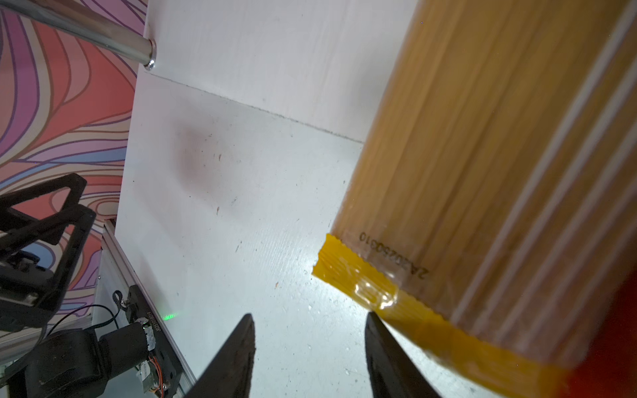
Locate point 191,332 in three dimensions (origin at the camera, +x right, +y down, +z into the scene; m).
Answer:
(-0.168, 0.185, 0.330)

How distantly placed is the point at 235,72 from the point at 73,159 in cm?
51.6

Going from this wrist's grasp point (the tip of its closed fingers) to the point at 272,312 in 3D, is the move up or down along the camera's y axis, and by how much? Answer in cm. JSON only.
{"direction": "down", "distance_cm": 6.4}

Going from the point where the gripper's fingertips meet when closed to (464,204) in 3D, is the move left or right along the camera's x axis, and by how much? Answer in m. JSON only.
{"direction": "right", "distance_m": 0.050}

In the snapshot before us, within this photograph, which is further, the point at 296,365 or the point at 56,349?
the point at 56,349

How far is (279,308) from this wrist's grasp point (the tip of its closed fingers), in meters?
0.15

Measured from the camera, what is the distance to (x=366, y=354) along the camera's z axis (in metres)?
0.09

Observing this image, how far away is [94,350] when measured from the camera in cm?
31.9

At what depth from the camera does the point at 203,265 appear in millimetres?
310

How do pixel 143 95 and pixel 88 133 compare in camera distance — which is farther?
pixel 88 133

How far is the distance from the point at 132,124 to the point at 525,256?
575 millimetres

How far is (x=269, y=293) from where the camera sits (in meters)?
0.24

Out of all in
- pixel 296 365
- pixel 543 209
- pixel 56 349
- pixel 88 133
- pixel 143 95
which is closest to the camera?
pixel 543 209

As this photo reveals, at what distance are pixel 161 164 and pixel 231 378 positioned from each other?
0.39 metres

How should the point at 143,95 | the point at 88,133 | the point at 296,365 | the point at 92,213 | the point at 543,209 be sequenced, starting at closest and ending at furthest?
1. the point at 543,209
2. the point at 92,213
3. the point at 296,365
4. the point at 143,95
5. the point at 88,133

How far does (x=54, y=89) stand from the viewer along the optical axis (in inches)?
15.82

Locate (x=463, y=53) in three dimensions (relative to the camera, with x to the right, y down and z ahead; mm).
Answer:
(48, -42, 68)

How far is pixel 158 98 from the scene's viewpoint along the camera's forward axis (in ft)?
1.25

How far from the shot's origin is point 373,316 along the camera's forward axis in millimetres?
86

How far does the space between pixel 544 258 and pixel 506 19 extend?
6.3 cm

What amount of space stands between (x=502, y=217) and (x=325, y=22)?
12.4 centimetres

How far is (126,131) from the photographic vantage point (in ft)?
1.66

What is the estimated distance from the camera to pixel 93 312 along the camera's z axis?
0.61 meters

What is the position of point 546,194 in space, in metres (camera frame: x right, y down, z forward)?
(0.065, -0.001, 0.060)

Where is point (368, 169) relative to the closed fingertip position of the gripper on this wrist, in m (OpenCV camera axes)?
(0.025, -0.061, -0.008)

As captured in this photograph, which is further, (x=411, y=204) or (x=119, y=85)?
(x=119, y=85)

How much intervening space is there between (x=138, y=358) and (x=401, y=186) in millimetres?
485
